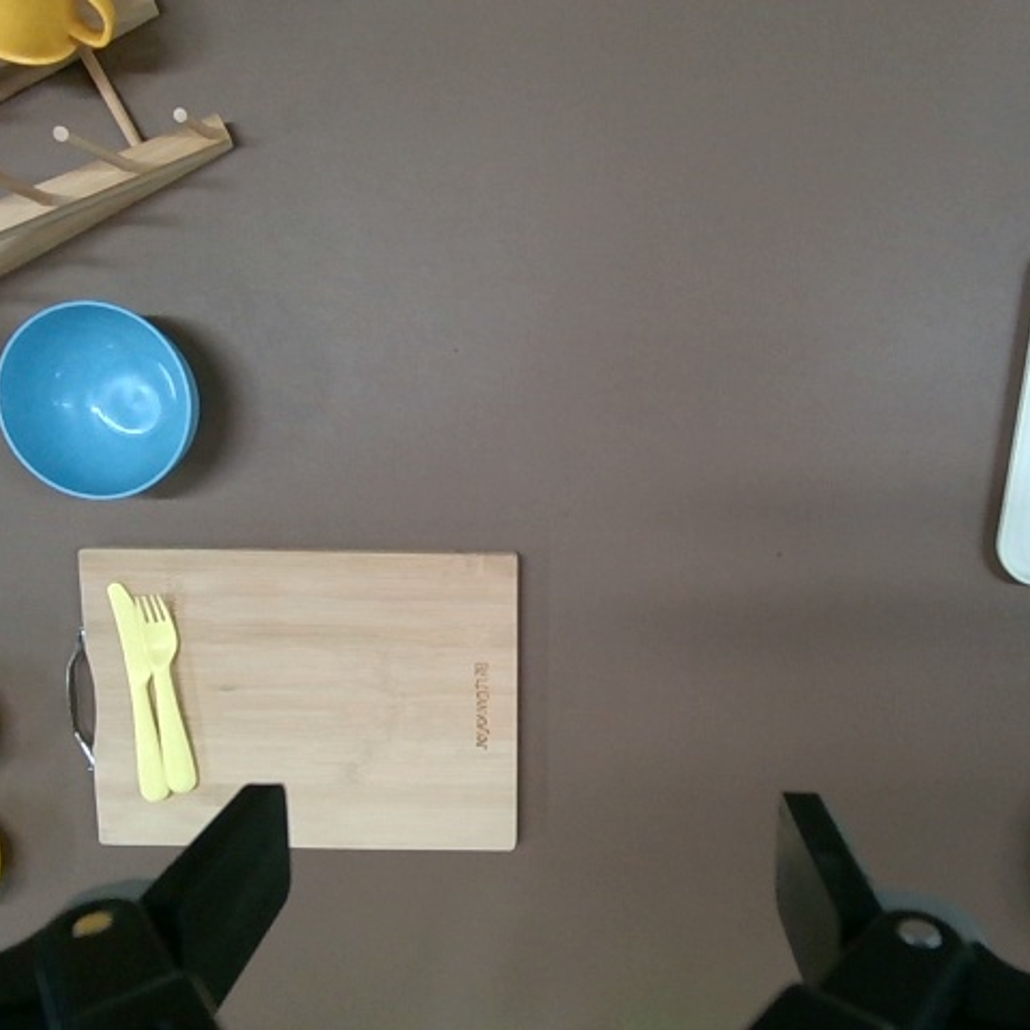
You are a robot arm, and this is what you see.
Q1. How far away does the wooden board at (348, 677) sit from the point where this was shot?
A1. 63.6 centimetres

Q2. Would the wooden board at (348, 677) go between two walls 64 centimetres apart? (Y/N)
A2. Y

